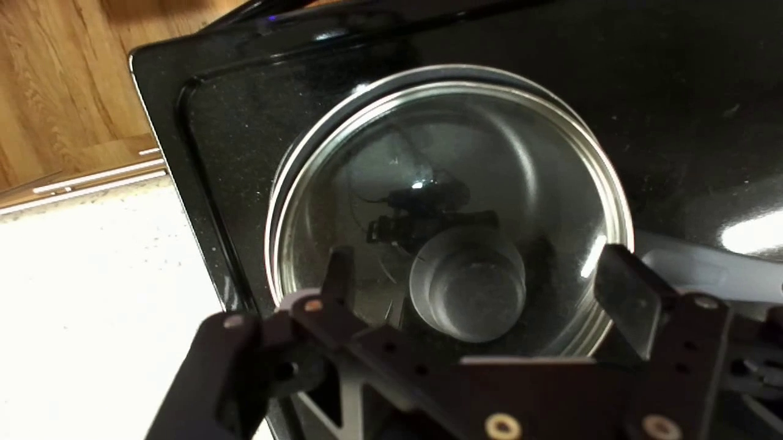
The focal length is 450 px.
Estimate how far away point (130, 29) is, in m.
1.069
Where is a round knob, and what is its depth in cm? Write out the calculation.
Position in the image: (475, 293)
Edge pixels: (408, 284), (525, 284)
Size in the image = 525 - 408 = 117 px
True size: about 5.3 cm
Depth = focal length * true size / size in the image = 450 * 5.3 / 117 = 20.4 cm
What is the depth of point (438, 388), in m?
0.079
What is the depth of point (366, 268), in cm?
32.3
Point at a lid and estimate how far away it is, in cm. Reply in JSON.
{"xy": [563, 152], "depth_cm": 25.7}
